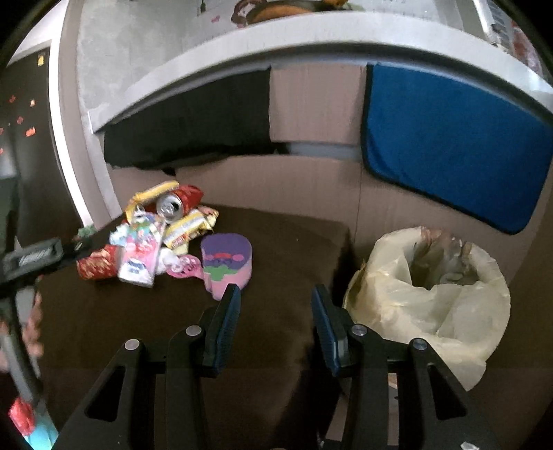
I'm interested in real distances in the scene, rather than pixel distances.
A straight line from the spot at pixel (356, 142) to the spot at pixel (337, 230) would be 14.7cm long.
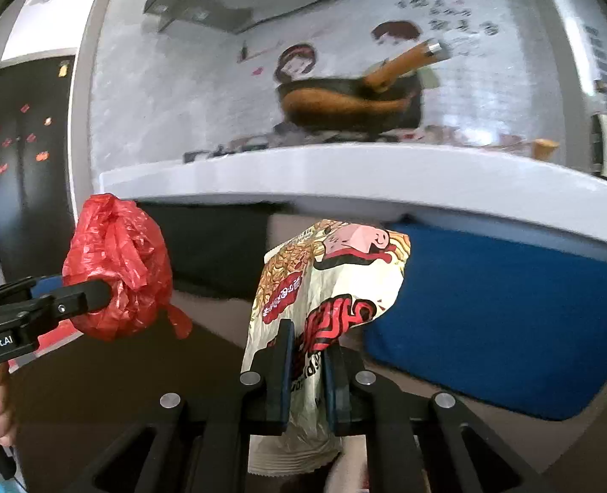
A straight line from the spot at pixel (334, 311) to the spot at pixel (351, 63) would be 91.9cm long.
